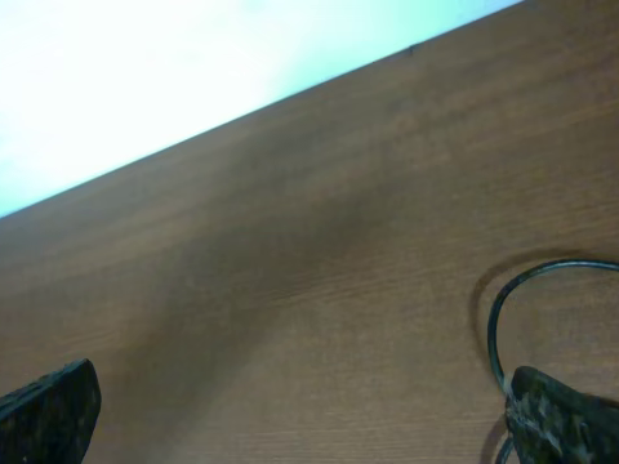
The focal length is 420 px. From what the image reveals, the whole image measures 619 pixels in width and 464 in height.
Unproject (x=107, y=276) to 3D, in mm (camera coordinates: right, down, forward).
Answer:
(-245, 54, 505)

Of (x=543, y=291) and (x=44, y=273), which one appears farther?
(x=44, y=273)

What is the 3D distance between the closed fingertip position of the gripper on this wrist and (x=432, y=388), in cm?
23.8

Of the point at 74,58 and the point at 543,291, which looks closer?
the point at 543,291

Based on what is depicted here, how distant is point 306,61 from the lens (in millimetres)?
440

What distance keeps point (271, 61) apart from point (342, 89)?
0.081 metres

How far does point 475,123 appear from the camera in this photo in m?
0.365

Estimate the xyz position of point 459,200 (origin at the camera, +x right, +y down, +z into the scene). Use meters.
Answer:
(0.124, -0.026, 0.345)

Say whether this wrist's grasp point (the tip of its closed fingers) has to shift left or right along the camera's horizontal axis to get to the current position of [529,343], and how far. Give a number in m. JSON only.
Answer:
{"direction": "right", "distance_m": 0.151}

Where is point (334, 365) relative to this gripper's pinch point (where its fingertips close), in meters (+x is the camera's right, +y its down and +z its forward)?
(0.021, 0.073, 0.244)

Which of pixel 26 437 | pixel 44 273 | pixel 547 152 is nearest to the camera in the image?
pixel 26 437

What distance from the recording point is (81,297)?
513 millimetres

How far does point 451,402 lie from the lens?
292 millimetres

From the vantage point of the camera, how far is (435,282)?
32.9 cm

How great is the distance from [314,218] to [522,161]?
0.607ft

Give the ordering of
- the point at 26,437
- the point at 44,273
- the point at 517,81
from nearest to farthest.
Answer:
1. the point at 26,437
2. the point at 517,81
3. the point at 44,273

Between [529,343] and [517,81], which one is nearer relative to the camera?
[529,343]

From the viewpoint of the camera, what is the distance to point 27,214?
2.119 feet

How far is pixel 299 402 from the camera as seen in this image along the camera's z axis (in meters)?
0.340

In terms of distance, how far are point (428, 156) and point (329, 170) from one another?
9.7cm

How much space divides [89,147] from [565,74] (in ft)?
1.768

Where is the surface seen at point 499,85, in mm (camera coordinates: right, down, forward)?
(168, -129, 368)

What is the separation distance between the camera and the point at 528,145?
13.26 inches

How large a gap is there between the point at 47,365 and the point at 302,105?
16.92 inches

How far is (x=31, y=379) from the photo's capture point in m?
0.496

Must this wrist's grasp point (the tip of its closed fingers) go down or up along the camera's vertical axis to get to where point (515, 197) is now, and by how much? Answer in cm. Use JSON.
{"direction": "up", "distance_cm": 6.1}

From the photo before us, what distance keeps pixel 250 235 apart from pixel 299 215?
57 mm
